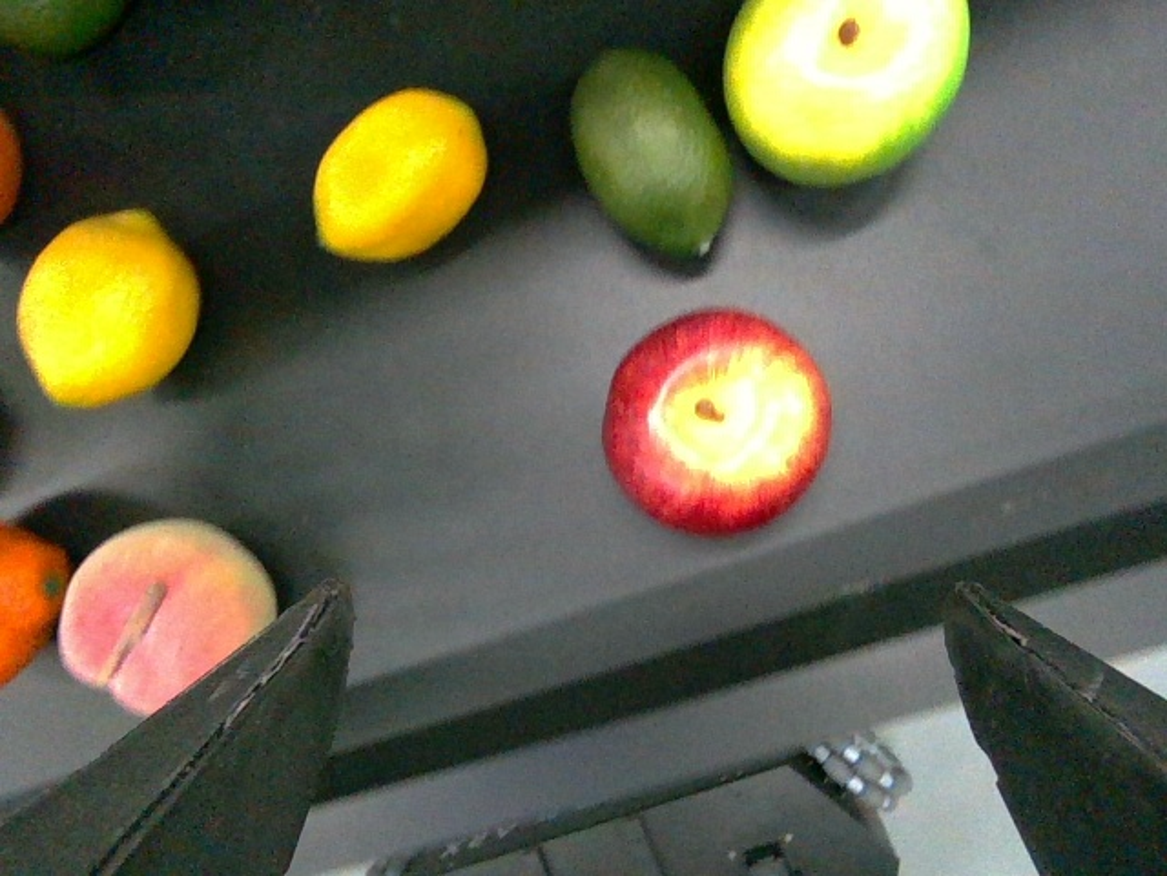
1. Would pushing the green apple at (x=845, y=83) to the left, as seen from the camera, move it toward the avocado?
Yes.
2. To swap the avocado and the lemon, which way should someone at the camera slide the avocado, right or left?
Left.
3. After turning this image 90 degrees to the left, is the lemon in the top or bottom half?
Bottom.
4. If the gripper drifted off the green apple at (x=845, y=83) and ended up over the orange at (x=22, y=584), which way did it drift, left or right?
Left.
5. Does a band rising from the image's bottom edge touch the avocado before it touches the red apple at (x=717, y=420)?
No.
